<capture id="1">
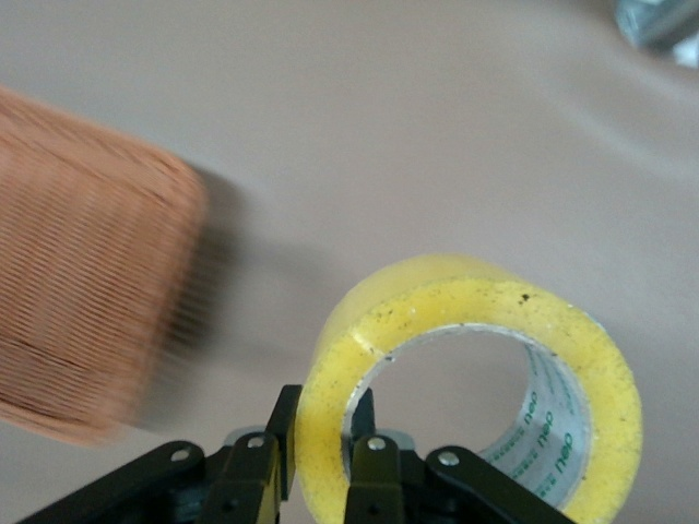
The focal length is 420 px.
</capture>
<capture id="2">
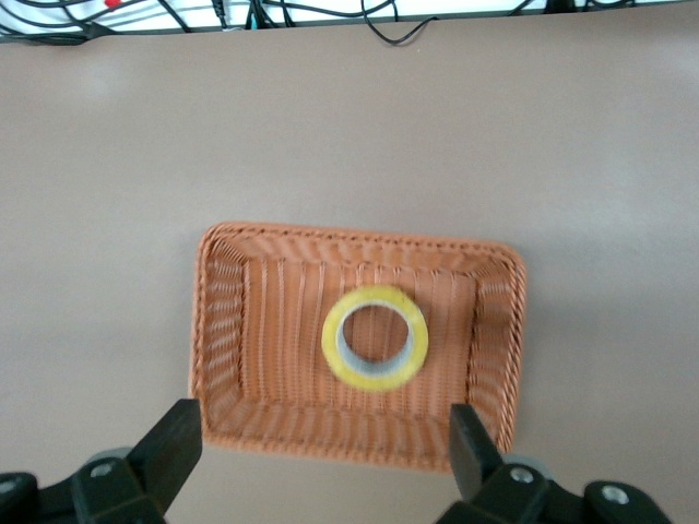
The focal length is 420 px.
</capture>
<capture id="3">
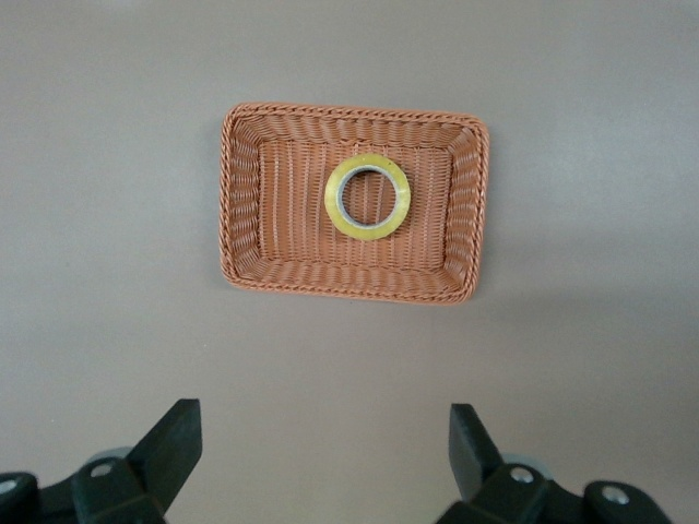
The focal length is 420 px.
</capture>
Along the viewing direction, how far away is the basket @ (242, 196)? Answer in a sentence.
The z-distance from the camera to the basket @ (242, 196) is 23.4 inches.
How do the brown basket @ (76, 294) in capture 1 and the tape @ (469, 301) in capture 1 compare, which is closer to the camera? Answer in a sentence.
Comparing how far the brown basket @ (76, 294) in capture 1 and the tape @ (469, 301) in capture 1 are from the camera, the nearer is the tape.
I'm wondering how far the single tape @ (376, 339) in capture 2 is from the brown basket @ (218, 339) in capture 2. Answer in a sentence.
A straight line from the brown basket @ (218, 339) in capture 2 to the single tape @ (376, 339) in capture 2 would be 7.2 inches long.
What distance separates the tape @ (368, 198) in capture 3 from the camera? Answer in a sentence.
Along the camera's viewing axis, the tape @ (368, 198) in capture 3 is 23.9 inches out.
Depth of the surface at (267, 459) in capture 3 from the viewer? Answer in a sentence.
The z-distance from the camera to the surface at (267, 459) in capture 3 is 26.4 inches.
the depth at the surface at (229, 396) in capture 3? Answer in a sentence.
The depth of the surface at (229, 396) in capture 3 is 26.1 inches.
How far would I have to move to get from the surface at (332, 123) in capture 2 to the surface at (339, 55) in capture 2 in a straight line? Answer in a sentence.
distance from the surface at (332, 123) in capture 2 to the surface at (339, 55) in capture 2 is roughly 3.1 inches
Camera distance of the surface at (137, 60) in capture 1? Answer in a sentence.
Relative to the camera, the surface at (137, 60) in capture 1 sits at a depth of 15.0 inches.
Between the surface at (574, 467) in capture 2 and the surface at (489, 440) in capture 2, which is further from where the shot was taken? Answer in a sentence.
From the camera's viewpoint, the farther of the surface at (489, 440) in capture 2 and the surface at (574, 467) in capture 2 is the surface at (574, 467) in capture 2.
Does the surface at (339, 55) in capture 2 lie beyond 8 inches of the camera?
Yes.
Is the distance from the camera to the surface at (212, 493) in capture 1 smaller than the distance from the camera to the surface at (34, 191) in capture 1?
Yes.
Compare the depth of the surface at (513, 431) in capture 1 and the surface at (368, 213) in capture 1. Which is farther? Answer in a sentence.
Out of the surface at (513, 431) in capture 1 and the surface at (368, 213) in capture 1, the one further from the camera is the surface at (368, 213) in capture 1.
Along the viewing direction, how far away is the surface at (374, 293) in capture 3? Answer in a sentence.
Measured from the camera, the surface at (374, 293) in capture 3 is 22.3 inches away.
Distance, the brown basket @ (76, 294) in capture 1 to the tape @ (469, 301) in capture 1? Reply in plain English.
Straight-line distance, the brown basket @ (76, 294) in capture 1 to the tape @ (469, 301) in capture 1: 15.3 inches.
